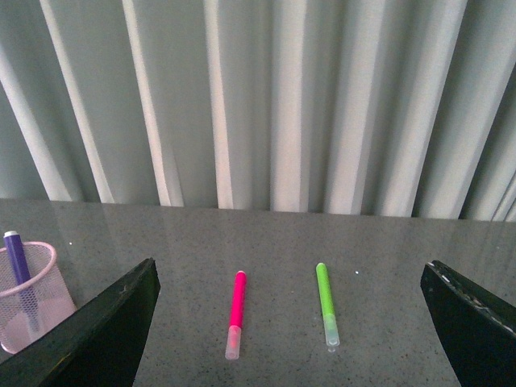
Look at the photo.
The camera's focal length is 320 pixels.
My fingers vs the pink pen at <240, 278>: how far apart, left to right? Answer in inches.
left 1.3 inches
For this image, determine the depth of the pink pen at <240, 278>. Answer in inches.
approximately 17.9 inches
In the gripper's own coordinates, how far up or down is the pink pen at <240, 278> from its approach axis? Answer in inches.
down 10.2 inches
